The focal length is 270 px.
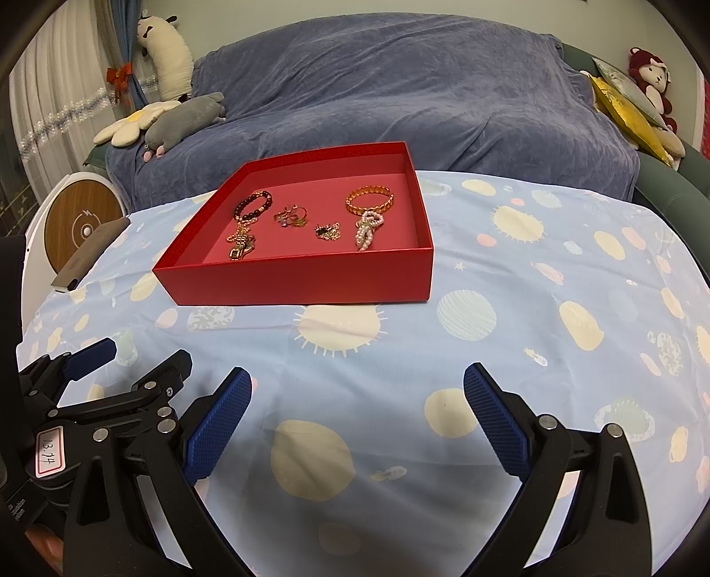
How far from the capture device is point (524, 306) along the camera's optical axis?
187 mm

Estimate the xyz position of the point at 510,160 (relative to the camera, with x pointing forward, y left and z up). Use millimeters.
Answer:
(652, -462, 380)

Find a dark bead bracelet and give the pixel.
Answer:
(253, 205)

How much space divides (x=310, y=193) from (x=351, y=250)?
141mm

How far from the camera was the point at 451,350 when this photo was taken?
0.174m

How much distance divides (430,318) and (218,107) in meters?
1.420

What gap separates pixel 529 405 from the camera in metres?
0.136

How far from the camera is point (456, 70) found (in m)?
0.813

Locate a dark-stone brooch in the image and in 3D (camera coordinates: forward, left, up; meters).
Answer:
(327, 232), at (0.277, 0.028, 0.058)

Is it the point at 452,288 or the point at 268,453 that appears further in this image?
the point at 452,288

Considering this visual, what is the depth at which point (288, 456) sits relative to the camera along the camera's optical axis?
13.4cm

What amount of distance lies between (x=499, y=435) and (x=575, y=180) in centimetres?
94.9

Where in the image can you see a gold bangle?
(371, 200)

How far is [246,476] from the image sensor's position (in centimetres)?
12.5

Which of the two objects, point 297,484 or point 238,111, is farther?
point 238,111

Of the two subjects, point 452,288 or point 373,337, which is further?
point 452,288

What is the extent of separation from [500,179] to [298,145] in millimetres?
620

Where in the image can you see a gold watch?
(241,249)

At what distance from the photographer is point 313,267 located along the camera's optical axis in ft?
0.601

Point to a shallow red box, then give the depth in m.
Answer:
(302,280), 0.193 m

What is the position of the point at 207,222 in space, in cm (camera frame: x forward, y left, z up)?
(28.4, 17.5, 7.8)

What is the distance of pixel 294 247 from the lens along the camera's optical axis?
0.271m
